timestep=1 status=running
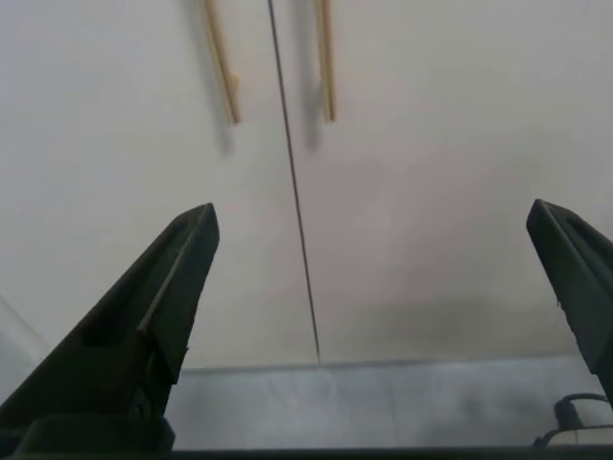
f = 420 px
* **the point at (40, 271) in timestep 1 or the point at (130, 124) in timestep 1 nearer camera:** the point at (130, 124) in timestep 1
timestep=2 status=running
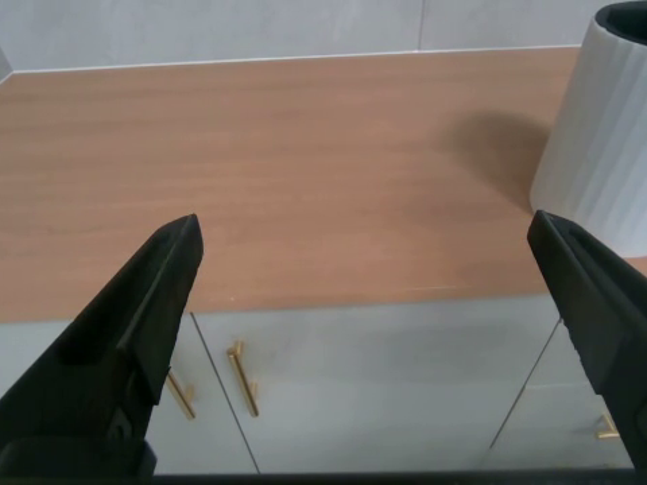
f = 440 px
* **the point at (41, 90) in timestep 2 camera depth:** 78.3 centimeters
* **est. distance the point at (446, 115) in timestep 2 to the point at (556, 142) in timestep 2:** 26.4 centimeters
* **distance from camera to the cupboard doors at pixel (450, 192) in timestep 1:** 39.2 centimeters
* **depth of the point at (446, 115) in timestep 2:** 64.9 centimeters
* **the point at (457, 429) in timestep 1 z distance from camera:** 67.5 centimeters
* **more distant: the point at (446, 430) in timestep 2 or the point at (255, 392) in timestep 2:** the point at (446, 430) in timestep 2
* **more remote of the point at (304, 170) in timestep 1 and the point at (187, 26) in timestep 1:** the point at (304, 170) in timestep 1
